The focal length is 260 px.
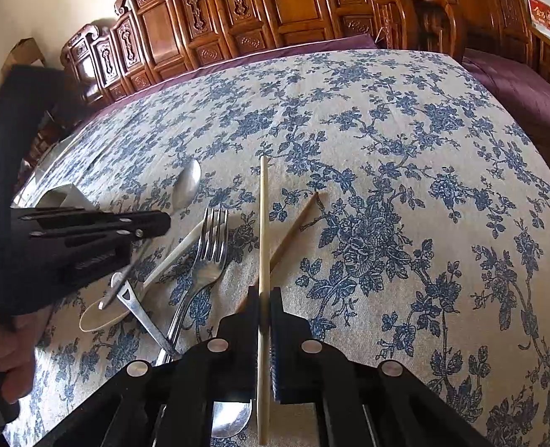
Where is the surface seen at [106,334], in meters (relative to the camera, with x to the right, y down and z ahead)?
(-0.141, 0.093, 0.167)

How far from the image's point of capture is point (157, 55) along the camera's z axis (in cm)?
106.8

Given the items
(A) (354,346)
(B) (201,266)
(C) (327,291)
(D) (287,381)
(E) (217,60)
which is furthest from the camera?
(E) (217,60)

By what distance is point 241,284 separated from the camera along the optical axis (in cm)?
17.0

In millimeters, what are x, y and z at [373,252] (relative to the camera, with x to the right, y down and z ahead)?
(65, 19, 160)

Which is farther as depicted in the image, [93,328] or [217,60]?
[217,60]

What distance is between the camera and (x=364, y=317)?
0.136m

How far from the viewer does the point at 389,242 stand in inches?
6.34

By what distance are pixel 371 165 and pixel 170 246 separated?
18.6 centimetres

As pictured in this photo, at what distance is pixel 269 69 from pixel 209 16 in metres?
0.876

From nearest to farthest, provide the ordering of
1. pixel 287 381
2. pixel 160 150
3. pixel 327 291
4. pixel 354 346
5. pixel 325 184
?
1. pixel 287 381
2. pixel 354 346
3. pixel 327 291
4. pixel 325 184
5. pixel 160 150

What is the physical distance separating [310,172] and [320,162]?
14 mm

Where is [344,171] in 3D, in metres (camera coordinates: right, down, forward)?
(0.060, -0.045, 0.212)

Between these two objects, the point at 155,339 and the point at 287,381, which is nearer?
the point at 287,381

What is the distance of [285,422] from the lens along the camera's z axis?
0.356 feet

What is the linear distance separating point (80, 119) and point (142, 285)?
78.97 inches

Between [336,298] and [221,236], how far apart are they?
0.096 m

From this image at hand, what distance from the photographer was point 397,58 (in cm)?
36.5

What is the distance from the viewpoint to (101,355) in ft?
0.510

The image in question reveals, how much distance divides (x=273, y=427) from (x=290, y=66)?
510 mm

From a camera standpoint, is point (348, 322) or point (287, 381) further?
point (348, 322)

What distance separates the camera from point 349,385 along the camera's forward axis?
0.196 feet

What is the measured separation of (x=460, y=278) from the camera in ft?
0.429
